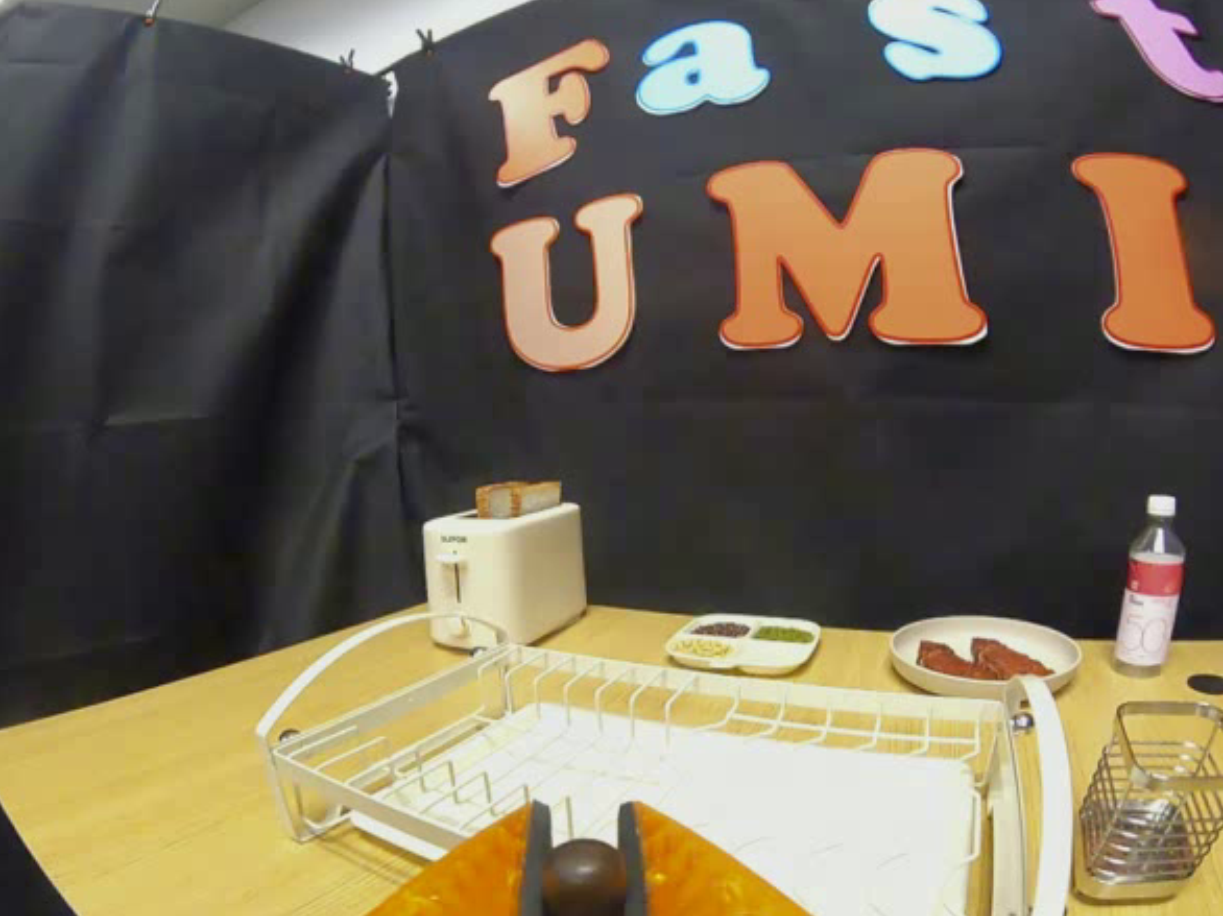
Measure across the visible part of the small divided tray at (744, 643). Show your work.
Physical span ≈ 15.5 cm
Edge pixels: (671, 637), (815, 651)
Span in the image = √((815 − 671)² + (651 − 637)²) = 145 px
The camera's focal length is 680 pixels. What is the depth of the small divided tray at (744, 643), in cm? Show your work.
Distance from the camera = focal length × physical span ÷ span in the image = 680 × 15.5 ÷ 145 = 72.7 cm
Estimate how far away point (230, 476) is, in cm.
99.2
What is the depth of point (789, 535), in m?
0.87
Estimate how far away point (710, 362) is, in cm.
89.1
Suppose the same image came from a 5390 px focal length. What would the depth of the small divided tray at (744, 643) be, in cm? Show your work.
Distance from the camera = focal length × physical span ÷ span in the image = 5390 × 15.5 ÷ 145 = 576.2 cm
